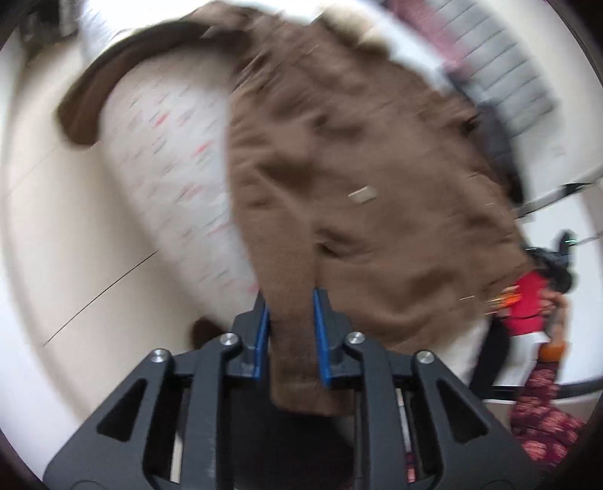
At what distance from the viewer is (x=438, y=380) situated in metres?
0.051

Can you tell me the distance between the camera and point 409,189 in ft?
0.545

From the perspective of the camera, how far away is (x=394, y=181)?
165 mm

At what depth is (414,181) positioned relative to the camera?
0.168 meters

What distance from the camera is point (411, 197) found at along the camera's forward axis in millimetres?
165
